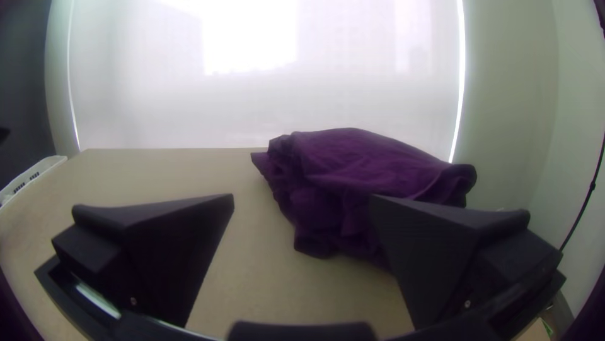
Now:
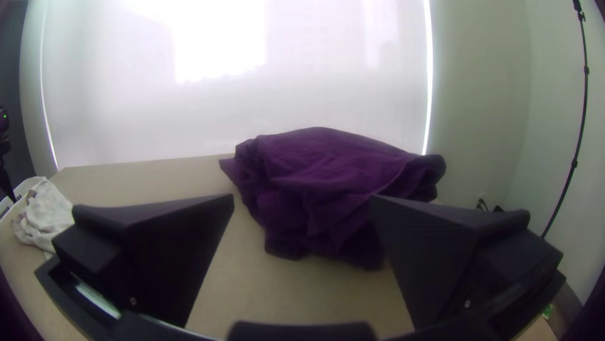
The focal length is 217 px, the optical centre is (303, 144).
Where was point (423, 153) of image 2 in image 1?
[452, 161]
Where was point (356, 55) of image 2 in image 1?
[390, 58]
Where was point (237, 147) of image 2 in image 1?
[271, 142]
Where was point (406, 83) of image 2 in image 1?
[438, 89]
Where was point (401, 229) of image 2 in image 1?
on the gripper
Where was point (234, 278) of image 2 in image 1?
[260, 273]
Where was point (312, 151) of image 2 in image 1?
[348, 152]
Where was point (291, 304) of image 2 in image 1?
[317, 302]
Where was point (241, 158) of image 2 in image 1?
[274, 153]
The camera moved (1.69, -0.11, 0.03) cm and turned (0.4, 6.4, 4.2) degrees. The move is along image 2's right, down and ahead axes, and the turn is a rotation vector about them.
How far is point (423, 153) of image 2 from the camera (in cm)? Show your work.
In image 1: (452, 161)
Lens distortion: too large to triangulate
Depth ≈ 77.7 cm
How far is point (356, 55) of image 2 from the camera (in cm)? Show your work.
In image 1: (390, 58)
Lens distortion: too large to triangulate
Depth ≈ 62.0 cm
